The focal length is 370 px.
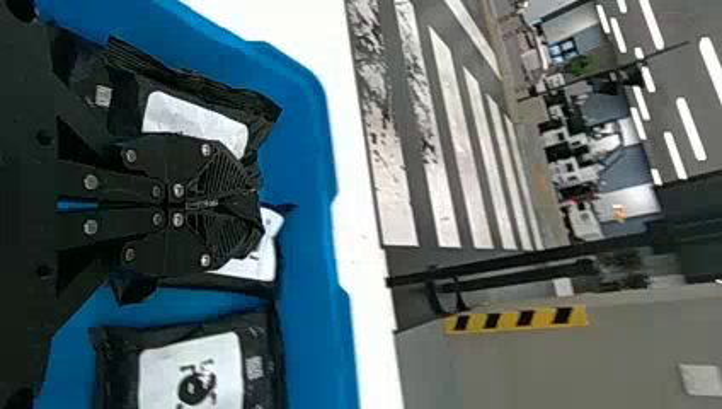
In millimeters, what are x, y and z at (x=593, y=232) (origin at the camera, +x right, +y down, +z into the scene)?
(4347, 565, 7025)

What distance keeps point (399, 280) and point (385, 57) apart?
164.4 cm

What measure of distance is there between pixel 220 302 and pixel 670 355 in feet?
6.875

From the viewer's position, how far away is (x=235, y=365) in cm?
25.3

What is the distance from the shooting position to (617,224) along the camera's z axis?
275.69 inches

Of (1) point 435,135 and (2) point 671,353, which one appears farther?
(1) point 435,135

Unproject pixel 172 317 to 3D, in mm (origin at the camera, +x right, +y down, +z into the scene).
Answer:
(-129, 77, 246)

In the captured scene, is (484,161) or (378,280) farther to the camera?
(484,161)

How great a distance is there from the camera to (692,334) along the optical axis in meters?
1.601

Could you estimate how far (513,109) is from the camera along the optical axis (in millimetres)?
6406

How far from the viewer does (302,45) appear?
1.578 ft

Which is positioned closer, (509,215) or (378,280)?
(378,280)

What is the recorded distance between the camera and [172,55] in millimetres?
272

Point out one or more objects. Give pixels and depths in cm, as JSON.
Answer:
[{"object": "packet", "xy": [268, 256], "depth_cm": 29.2}]

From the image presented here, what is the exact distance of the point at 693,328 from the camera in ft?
5.249

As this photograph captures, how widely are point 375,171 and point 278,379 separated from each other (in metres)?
1.813

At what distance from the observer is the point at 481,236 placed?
10.954 feet

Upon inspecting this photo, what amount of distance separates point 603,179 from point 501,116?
3053 mm
